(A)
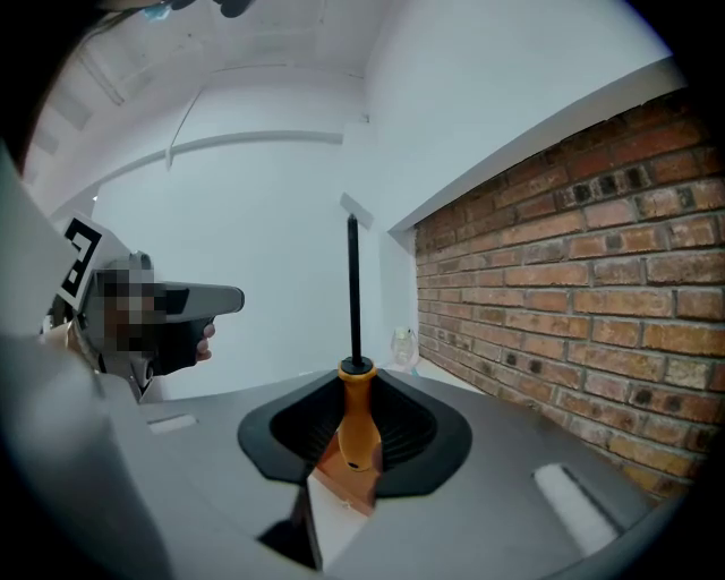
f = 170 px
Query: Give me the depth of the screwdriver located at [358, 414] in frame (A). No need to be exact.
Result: Estimated at 9 cm.
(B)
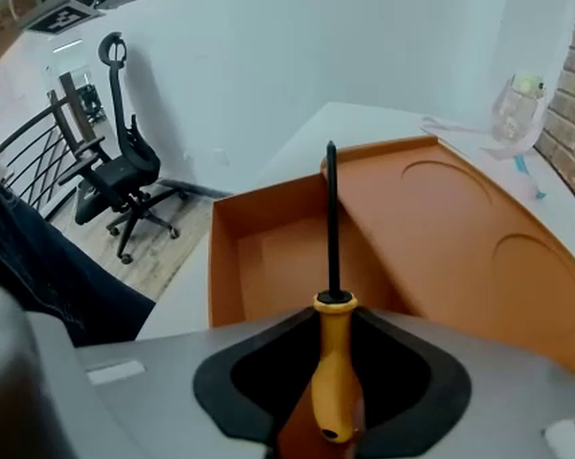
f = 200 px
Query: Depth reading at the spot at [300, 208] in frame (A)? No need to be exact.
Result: About 88 cm.
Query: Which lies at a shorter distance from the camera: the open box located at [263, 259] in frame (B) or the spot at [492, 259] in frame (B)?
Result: The spot at [492, 259] in frame (B), by the look of it.
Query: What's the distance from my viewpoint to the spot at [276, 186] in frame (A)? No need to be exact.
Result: I'd estimate 84 cm.
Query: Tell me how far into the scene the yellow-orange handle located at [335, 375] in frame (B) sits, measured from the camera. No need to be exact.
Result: I'd estimate 10 cm.
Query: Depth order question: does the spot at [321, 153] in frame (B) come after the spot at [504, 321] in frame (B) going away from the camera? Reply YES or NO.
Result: YES.
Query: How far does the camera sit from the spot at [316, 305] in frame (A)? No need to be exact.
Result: Somewhere near 87 cm.
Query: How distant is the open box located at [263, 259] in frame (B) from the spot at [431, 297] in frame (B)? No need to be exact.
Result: I'd say 15 cm.
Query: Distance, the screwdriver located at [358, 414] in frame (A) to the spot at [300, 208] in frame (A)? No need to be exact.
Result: Straight line: 99 cm.
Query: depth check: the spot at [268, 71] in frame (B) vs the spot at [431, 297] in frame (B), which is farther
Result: The spot at [268, 71] in frame (B), it's more distant.
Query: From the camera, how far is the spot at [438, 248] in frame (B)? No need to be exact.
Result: It's 10 cm away.
